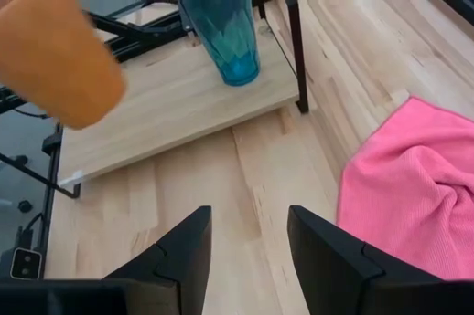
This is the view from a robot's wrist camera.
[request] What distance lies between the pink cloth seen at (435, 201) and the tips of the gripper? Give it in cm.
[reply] 28.2
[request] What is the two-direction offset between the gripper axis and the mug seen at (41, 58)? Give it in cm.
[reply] left by 13.6, then up by 5.5
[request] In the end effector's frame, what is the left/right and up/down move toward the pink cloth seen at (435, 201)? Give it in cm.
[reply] right by 20.5, then down by 8.4
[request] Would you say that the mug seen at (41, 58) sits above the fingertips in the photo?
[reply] yes
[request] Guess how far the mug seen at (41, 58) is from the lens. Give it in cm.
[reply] 19.9
